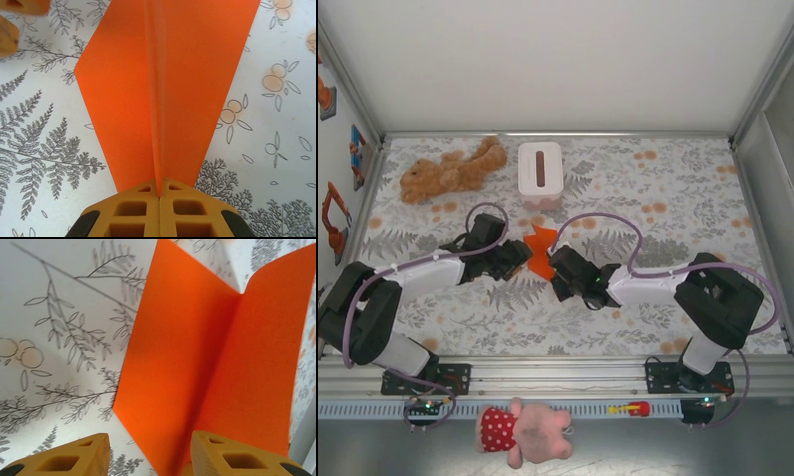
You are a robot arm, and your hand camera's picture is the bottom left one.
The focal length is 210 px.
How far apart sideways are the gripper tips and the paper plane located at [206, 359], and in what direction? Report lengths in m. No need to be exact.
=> Right 0.04 m
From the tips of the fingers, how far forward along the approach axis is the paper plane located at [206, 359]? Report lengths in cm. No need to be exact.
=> ~8 cm
